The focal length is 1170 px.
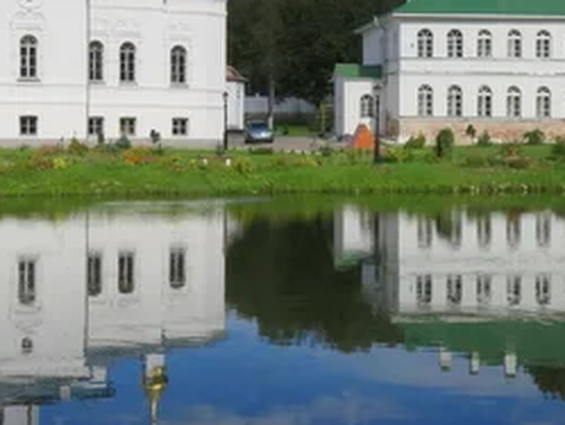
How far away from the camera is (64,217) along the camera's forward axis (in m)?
23.7

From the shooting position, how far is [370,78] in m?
50.1

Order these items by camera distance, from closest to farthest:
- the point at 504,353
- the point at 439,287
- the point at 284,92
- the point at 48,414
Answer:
the point at 48,414 → the point at 504,353 → the point at 439,287 → the point at 284,92

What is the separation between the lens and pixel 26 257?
17416 millimetres

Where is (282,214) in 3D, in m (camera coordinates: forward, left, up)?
(24.64, 0.00, -0.04)

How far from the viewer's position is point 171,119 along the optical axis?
139ft

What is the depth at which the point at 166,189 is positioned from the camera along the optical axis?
94.5ft

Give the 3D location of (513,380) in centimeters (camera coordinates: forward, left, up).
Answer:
(1020, -199, -144)

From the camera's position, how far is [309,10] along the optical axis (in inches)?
2539

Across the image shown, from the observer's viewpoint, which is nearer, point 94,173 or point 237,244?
point 237,244

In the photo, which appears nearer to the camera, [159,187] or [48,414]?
[48,414]

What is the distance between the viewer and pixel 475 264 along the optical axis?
17.3 m

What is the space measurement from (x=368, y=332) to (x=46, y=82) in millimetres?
29396

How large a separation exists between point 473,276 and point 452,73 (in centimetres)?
3266

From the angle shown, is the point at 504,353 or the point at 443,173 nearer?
the point at 504,353

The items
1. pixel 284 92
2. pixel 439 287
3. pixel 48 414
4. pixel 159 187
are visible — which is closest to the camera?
pixel 48 414

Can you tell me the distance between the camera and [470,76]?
48032mm

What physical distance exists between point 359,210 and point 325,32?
3945 cm

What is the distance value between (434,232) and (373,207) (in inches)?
197

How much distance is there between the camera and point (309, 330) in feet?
41.2

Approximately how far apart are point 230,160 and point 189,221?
9.42 meters

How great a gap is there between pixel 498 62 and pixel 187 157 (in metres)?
19.8

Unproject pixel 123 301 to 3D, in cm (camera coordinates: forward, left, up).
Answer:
(1408, 188, -104)
